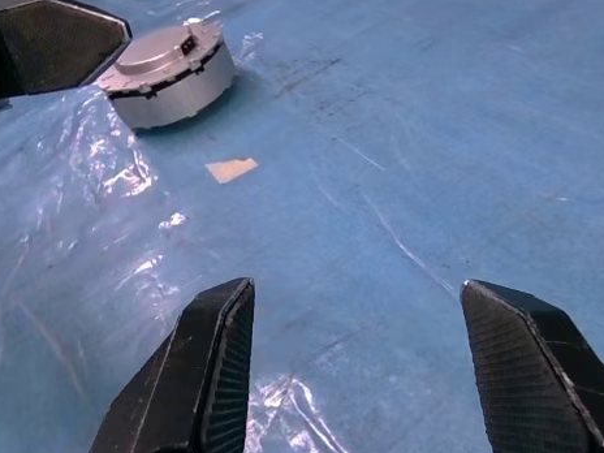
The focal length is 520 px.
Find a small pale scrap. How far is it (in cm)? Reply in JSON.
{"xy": [232, 171], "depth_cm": 29.3}
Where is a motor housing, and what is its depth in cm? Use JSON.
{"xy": [165, 72], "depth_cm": 32.8}
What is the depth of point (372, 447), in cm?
16.1
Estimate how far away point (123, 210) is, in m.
0.297
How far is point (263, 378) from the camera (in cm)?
19.1
